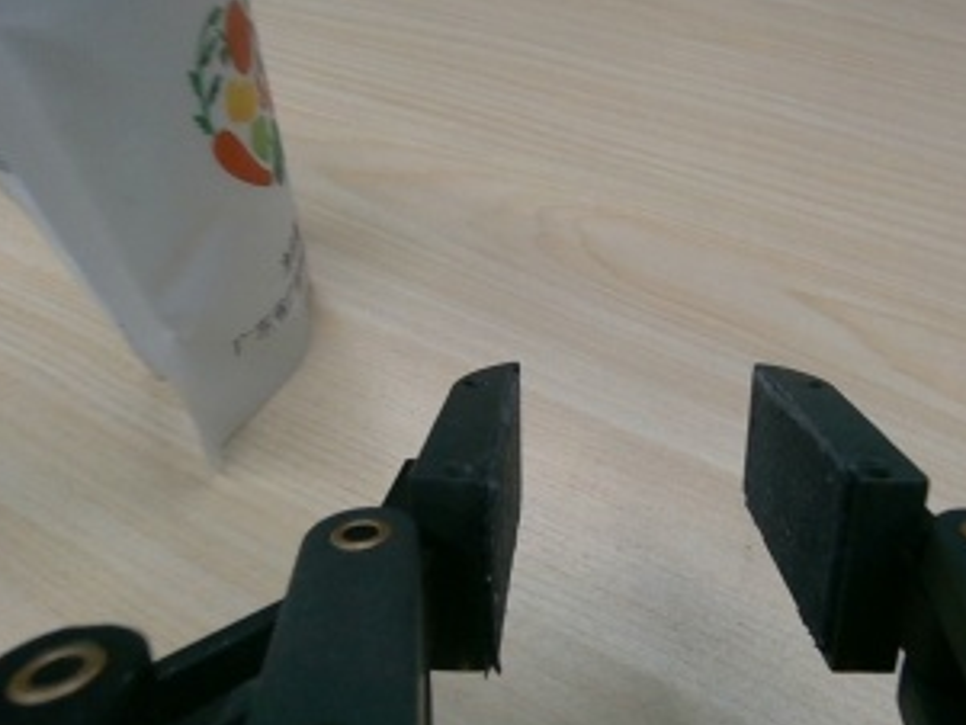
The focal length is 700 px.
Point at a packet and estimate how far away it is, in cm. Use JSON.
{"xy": [104, 91], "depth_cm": 10.5}
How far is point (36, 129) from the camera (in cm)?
10.2
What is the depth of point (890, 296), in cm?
20.1
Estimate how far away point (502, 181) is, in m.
0.233
